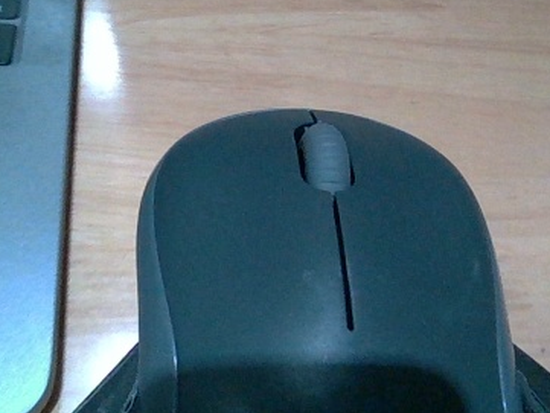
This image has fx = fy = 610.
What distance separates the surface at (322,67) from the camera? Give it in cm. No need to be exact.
19

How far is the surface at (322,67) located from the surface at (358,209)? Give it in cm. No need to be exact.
11

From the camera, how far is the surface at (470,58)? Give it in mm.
203

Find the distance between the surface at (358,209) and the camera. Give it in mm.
90

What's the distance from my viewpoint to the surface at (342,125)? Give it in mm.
104

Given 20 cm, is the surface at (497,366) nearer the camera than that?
Yes.

